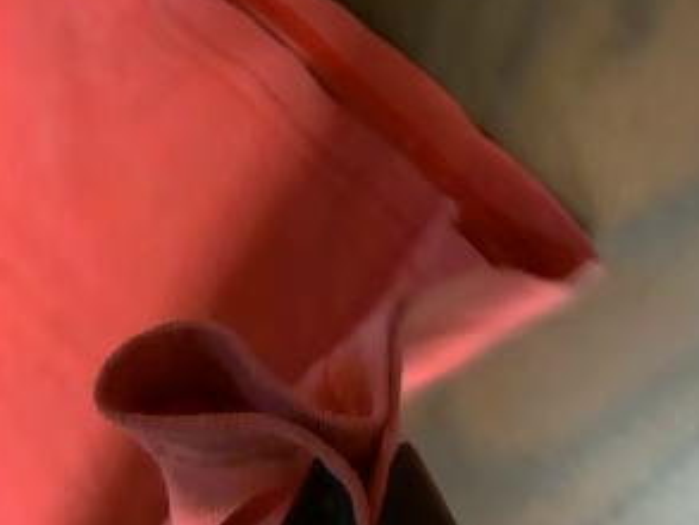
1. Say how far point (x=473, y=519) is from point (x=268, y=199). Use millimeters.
about 104 millimetres
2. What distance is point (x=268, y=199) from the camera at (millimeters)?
about 216 millimetres
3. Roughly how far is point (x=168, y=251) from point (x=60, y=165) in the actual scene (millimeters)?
about 46 millimetres
